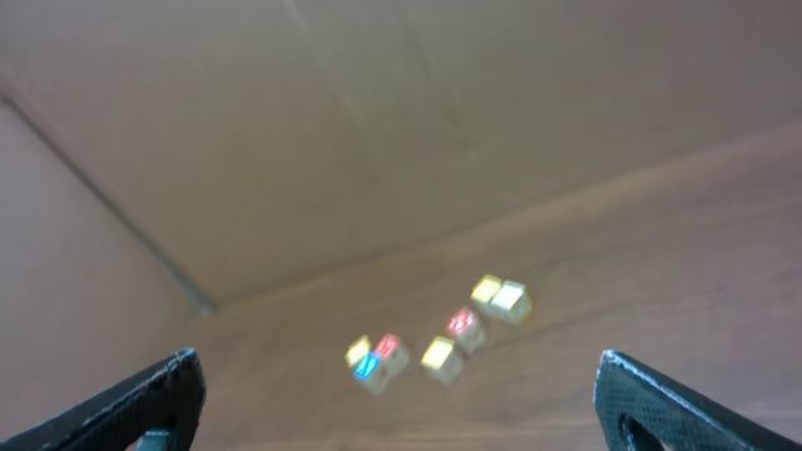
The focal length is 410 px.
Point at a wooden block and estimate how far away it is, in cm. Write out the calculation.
Pixel: (441, 361)
Endpoints: (435, 377), (452, 341)
Size in the image = √((452 - 435)² + (377 - 341)²) = 40 px
Actual size ≈ 4.5 cm
Depth = focal length × actual size / size in the image = 410 × 4.5 / 40 = 46.1 cm
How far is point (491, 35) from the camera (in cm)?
54.2
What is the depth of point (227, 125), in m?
0.729
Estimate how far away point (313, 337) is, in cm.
68.4
